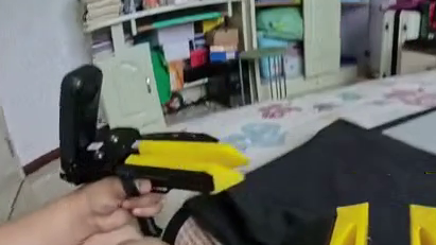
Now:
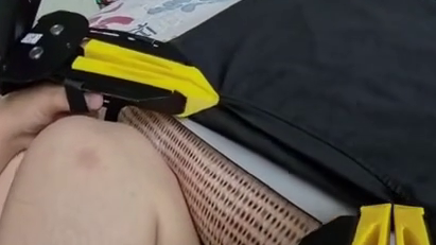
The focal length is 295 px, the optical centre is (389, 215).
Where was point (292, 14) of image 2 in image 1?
[325, 173]
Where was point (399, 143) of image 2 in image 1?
out of view
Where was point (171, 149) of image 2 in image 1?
out of view
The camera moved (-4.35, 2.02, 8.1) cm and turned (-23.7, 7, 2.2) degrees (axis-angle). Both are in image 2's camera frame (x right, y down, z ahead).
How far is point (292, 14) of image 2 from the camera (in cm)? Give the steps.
Match in image 1: (325, 173)
Lens distortion: too large to triangulate
Depth by eye ≈ 39.2 cm
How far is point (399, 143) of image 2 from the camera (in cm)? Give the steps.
Match in image 1: out of view, so can't triangulate
Depth by eye ≈ 27.4 cm
